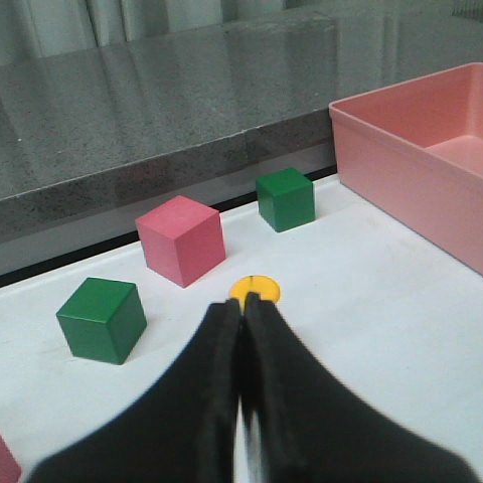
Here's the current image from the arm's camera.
If the camera pans steadily, which direction, left or right, keeps the green cube at x=102, y=319 in view the longest? Return JSON. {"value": "left"}
If the arm must approach the green cube at x=102, y=319 from the side without crossing over the pink cube at x=180, y=233 in the image, should it come from the right or left? Return JSON. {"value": "left"}
Where would you grab the pink bin at x=453, y=150, its right or left side, to pull it out toward the nearest side edge of the image? Return JSON. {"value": "right"}
